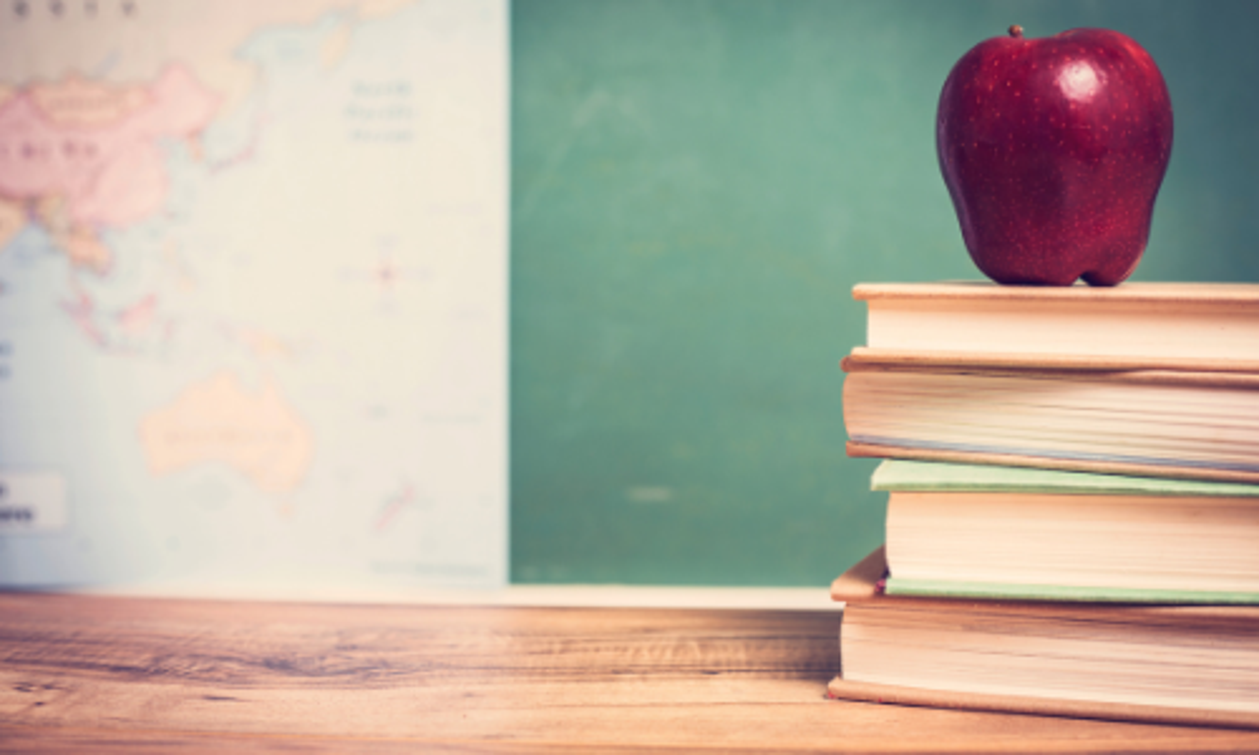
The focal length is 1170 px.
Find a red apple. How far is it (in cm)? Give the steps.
Pixel: (1056, 154)
Opposite edges: (1053, 283), (1061, 33)
Span in the image = sqrt((1061 - 1053)**2 + (283 - 33)**2) = 250 px
Actual span ~ 8.1 cm
Depth = focal length * actual span / span in the image = 1170 * 8.1 / 250 = 37.9 cm
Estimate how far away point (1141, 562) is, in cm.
36.3
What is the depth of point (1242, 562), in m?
0.359
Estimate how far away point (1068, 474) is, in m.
0.366
